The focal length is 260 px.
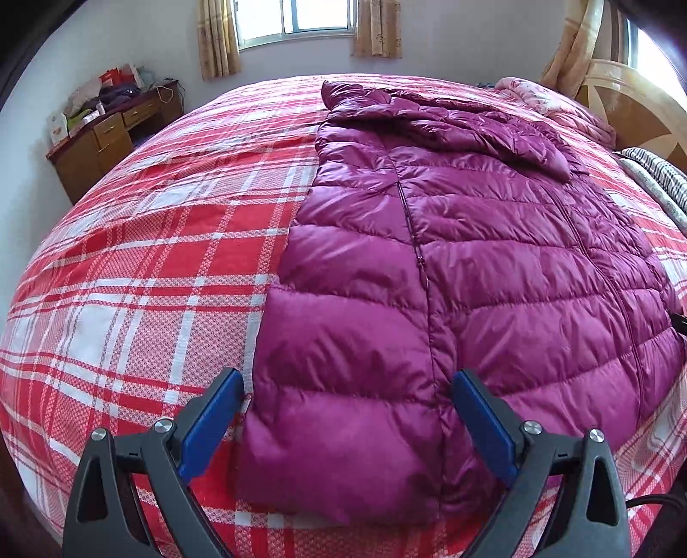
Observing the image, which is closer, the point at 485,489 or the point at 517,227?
the point at 485,489

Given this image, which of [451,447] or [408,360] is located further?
[408,360]

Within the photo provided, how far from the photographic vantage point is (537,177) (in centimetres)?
20.9

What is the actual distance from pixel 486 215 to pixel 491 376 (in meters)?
0.111

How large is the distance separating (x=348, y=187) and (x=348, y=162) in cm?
4.4

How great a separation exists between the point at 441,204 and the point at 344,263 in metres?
0.086

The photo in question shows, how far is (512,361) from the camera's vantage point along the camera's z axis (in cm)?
10.3

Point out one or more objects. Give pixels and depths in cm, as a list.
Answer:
- red-and-white plaid bedspread (150, 258): 15.7 cm

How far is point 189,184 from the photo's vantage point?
224 millimetres

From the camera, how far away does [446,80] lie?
1521 mm

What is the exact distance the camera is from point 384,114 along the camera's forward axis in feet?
0.769

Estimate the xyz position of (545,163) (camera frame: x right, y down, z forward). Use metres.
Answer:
(0.229, -0.153, 0.210)

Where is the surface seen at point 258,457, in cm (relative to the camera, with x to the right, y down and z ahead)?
(-3.2, 5.8, 8.0)

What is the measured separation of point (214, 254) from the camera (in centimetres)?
15.8

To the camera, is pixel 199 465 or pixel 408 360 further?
pixel 408 360

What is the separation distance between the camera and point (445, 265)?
139 mm

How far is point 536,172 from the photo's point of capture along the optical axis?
0.214 meters

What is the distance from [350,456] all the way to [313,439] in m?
0.015
